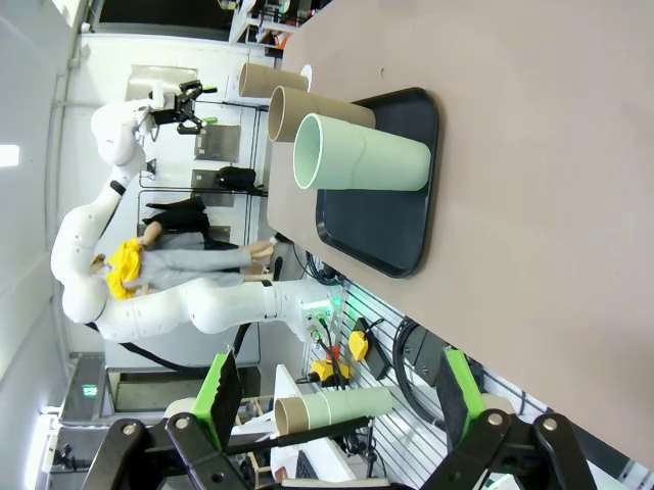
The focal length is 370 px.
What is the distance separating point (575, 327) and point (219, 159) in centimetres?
424.9

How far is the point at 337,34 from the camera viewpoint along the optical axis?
0.693 meters

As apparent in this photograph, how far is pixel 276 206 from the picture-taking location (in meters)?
1.049

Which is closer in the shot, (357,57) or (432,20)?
(432,20)

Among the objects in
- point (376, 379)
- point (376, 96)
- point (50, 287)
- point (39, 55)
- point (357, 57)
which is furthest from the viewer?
point (50, 287)

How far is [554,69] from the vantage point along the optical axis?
10.89 inches

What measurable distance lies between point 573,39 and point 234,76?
4344 mm

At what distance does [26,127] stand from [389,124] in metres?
3.623

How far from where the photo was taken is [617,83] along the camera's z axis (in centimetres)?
21.9

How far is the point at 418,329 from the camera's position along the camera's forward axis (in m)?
0.687

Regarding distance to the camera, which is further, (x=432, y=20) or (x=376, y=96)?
(x=376, y=96)

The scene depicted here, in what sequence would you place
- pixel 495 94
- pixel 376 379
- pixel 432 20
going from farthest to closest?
pixel 376 379 → pixel 432 20 → pixel 495 94

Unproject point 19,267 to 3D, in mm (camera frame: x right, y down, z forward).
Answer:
(-2926, 105, 2637)

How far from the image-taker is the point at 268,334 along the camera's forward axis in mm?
4285

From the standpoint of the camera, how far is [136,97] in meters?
3.550

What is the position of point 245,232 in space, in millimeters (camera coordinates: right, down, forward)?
(-997, -297, 4391)

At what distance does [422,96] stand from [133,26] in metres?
4.599

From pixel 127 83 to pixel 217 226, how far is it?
2.055 m

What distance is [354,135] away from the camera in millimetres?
390

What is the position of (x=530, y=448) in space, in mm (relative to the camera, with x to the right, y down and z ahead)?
(58, 55, 85)

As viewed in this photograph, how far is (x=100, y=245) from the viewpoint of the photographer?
380.9 cm

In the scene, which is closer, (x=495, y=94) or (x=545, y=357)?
(x=545, y=357)

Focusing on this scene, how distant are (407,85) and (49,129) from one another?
13.919ft
